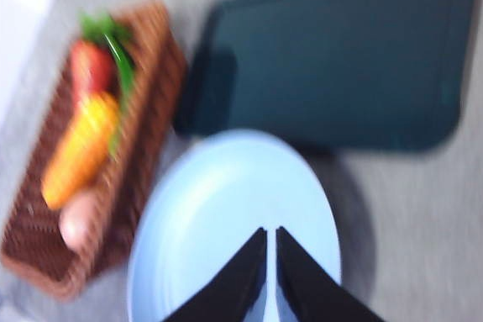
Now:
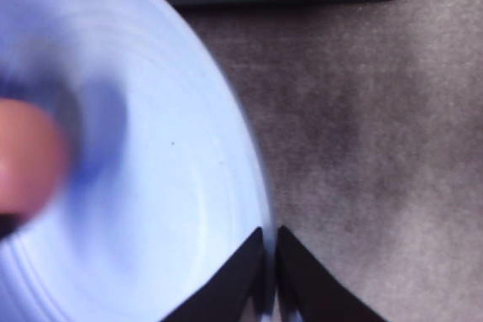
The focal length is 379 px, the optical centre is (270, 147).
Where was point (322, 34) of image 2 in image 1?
[367, 178]
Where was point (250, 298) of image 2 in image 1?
on the gripper
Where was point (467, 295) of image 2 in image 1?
out of view
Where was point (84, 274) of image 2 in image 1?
out of view
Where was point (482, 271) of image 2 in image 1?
out of view
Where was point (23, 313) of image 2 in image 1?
out of view
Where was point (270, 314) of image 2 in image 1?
on the gripper
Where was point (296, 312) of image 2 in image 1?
on the gripper
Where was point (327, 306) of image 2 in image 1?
on the gripper
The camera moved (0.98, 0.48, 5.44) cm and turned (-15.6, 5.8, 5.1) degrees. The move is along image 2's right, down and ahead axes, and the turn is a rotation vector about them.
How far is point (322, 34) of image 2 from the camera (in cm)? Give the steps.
Match in image 1: (367, 178)
Lens distortion: small
Without the rotation = (367, 178) rotated by (15.6, -5.8, -5.1) degrees = (326, 67)
Shift in y = 67 − 34 = 33 px
Pixels from centre = 67 − 147 = -80 px
Depth = (focal length × move down − pixels from centre × move ahead) ÷ shift = (379 × 0.48 − (-80) × 5.44) ÷ 33 = (181.92 − (-435.2)) ÷ 33 = 617.12 ÷ 33 = 18.7 cm
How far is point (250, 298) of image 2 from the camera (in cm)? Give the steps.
Match in image 1: it moves with the camera, so can't triangulate
Estimated depth ≈ 8.1 cm
